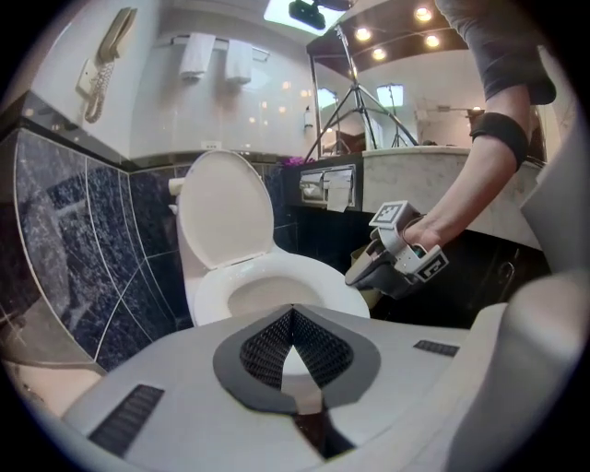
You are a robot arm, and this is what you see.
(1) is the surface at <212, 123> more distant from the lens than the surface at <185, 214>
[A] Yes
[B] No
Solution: A
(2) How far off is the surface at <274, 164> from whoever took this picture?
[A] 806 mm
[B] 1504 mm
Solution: A
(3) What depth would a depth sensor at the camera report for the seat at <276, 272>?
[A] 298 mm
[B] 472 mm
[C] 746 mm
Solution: B
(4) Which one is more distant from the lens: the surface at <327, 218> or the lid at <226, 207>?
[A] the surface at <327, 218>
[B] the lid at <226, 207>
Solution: A
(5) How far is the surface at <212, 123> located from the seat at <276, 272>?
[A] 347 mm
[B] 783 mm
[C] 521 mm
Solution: B
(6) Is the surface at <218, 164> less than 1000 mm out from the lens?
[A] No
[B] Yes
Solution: B
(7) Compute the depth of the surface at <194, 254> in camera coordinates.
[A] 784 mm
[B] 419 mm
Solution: B
